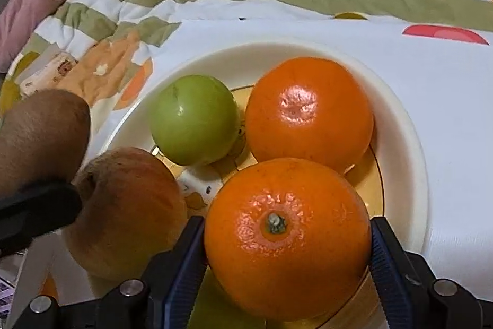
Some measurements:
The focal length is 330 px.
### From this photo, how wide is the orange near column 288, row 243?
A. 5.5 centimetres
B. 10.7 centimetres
A.

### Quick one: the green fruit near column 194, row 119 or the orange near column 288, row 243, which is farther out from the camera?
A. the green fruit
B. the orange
A.

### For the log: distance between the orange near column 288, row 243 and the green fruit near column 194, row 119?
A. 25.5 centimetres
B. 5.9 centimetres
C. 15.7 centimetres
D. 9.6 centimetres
D.

